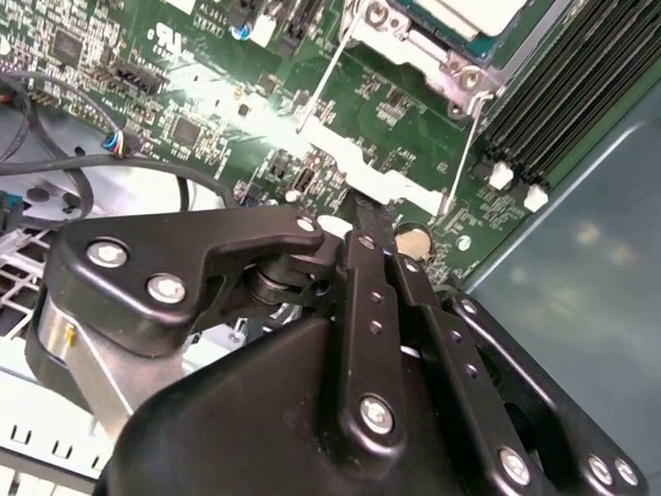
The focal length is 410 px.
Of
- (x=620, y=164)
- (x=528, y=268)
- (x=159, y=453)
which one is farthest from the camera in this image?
(x=528, y=268)

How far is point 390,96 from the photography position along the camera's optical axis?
7.01 inches

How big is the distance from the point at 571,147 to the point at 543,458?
143 mm

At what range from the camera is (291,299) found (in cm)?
11.3

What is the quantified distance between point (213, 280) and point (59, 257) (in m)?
0.04

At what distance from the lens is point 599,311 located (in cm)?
22.0

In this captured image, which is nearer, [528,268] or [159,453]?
[159,453]

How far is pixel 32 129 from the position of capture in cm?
19.1

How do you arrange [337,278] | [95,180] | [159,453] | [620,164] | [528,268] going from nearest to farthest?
1. [159,453]
2. [337,278]
3. [620,164]
4. [528,268]
5. [95,180]

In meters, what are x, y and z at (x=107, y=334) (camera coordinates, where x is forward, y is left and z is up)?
(0.067, 0.037, -0.014)

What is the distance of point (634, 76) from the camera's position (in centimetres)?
16.7

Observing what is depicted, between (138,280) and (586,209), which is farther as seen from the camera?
(586,209)

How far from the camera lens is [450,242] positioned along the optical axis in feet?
0.71

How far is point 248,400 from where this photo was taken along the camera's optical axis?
0.06m

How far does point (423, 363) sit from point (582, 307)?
16.7cm

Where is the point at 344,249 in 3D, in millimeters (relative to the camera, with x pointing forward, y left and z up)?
(115, -4, 0)

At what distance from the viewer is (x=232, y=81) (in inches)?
7.05

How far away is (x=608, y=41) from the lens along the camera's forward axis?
0.16 metres

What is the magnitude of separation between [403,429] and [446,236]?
16.2cm

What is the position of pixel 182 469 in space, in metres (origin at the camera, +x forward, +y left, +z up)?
(0.049, 0.018, -0.026)

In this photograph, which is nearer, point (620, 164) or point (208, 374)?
point (208, 374)

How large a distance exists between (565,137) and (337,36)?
0.11 meters

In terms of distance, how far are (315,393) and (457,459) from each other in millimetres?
27
